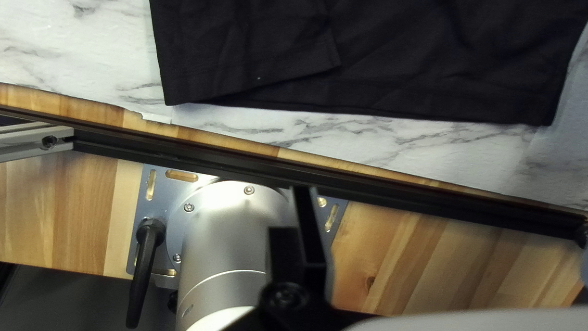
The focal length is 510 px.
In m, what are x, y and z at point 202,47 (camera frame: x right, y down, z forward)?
(-0.069, -0.088, 0.381)

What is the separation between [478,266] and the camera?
1.757 ft

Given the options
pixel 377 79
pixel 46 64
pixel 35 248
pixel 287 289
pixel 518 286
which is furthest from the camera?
pixel 518 286

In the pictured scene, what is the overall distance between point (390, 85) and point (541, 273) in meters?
0.287

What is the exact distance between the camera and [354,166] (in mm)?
455

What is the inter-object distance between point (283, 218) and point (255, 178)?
0.149ft

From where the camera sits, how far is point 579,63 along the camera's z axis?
440mm

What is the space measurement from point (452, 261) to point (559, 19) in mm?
240

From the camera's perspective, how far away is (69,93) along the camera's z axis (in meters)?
0.386

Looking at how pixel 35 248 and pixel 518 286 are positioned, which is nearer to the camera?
pixel 35 248

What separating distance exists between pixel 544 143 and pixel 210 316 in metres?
0.334

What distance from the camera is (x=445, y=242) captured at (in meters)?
0.515

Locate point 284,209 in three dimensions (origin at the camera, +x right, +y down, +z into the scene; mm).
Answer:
(-9, 38, 432)

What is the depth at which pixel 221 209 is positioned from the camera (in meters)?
0.413

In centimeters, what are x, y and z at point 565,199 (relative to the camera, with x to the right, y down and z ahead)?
(25.2, 3.3, 50.2)

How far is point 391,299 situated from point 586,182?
0.695 feet

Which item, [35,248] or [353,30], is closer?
[353,30]

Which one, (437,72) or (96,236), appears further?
(96,236)

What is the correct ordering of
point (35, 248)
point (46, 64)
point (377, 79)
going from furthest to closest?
point (35, 248) > point (377, 79) > point (46, 64)

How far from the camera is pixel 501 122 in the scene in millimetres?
450

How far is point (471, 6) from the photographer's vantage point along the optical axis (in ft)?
1.327

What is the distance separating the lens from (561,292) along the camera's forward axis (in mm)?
571

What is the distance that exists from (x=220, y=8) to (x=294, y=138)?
12.2 centimetres
